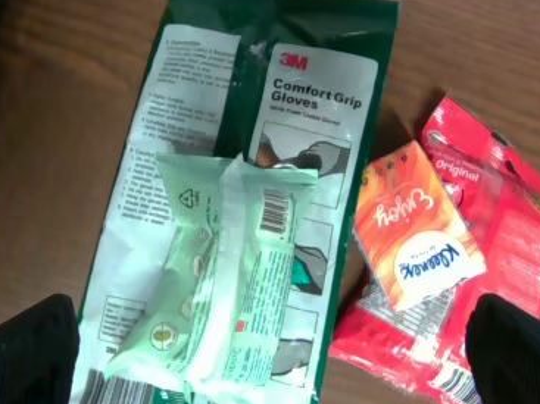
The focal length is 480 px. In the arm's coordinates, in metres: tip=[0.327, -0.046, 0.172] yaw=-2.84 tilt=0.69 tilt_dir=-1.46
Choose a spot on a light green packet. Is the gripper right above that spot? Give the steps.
Light green packet: pixel (200, 343)
Where the gripper would land: (221, 285)
Offset right in the picture ≈ -0.008 m
Offset up in the picture ≈ -0.026 m
Picture right, in the arm's axes = (cos(yaw), sin(yaw)) = (cos(-2.84), sin(-2.84)) = (-0.955, -0.297)
Picture up, in the arm's axes = (-sin(yaw), cos(yaw)) = (0.297, -0.955)
Move = offset right * picture right + offset up * picture up = -0.008 * (-0.955, -0.297) + (-0.026) * (0.297, -0.955) = (0.000, 0.027) m
New position = tip + move = (0.327, -0.046) + (0.000, 0.027) = (0.327, -0.019) m
Length of the move = sqrt(0.000^2 + 0.027^2) = 0.027 m
Lined up (within 0.02 m)? 0.027 >= 0.02, so no
